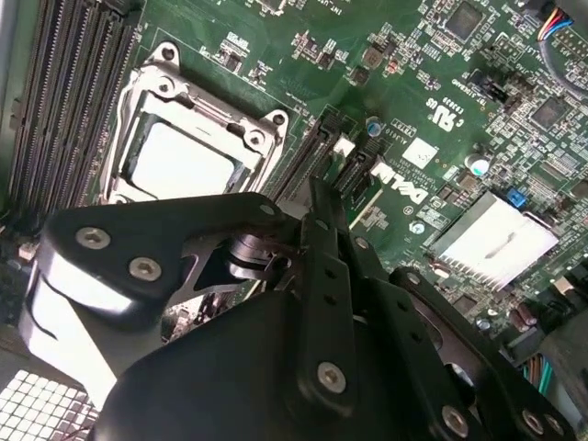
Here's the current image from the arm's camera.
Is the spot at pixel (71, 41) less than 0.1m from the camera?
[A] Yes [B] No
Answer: B
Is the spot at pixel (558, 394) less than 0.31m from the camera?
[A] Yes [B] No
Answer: A
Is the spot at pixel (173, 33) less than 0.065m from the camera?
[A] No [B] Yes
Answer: A
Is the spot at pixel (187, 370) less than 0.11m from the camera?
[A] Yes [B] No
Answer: A
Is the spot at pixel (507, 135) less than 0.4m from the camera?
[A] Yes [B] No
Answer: A
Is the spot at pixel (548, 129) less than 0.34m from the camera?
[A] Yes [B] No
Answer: A
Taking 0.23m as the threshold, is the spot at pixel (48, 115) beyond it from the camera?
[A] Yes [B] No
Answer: B
